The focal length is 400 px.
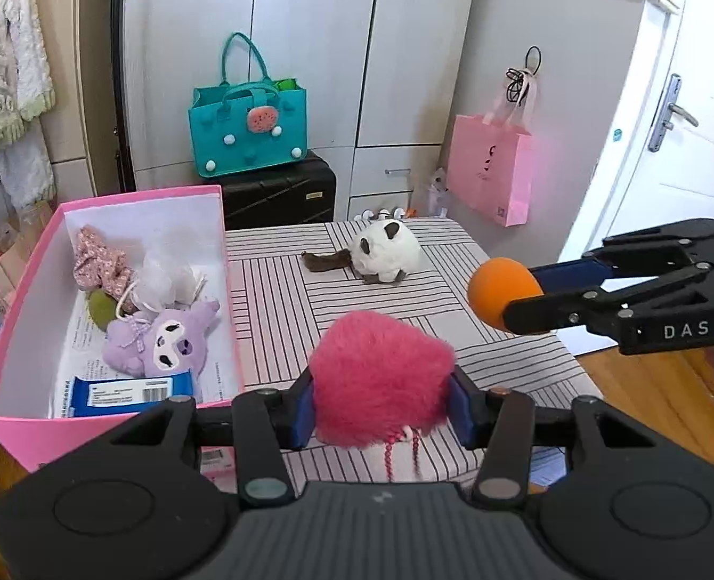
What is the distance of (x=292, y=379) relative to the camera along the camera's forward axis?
0.374 m

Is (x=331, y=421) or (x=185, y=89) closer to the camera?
(x=331, y=421)

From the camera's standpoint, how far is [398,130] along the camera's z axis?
1.270 m

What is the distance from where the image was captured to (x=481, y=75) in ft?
3.644

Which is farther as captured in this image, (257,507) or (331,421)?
(331,421)

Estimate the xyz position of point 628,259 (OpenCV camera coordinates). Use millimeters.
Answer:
(163, -18, 199)

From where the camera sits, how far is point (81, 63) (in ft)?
2.658

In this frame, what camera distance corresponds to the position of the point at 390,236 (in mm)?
465

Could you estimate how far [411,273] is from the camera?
0.528 m

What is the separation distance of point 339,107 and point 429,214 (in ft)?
1.663

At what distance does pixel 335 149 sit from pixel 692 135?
3.646 feet

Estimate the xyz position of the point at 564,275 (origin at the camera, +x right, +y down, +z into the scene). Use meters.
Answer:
(0.124, -0.008, 0.216)

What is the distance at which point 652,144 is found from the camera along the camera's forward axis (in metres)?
0.741

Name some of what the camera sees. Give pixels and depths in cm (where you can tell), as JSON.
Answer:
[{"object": "blue packet", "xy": [130, 395], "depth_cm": 29.6}, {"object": "fluffy pink pom-pom", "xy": [381, 379], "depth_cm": 13.5}, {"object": "striped table", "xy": [517, 363], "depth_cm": 42.1}, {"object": "purple plush", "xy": [160, 341], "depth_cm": 33.0}, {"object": "pink box", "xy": [49, 437]}, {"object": "white plush", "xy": [386, 254], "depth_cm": 46.5}]

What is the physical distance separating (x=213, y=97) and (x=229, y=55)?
0.425 ft

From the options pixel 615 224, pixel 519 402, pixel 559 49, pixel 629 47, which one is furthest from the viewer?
pixel 615 224

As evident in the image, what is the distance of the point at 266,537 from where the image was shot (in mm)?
47

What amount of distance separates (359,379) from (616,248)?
181 mm
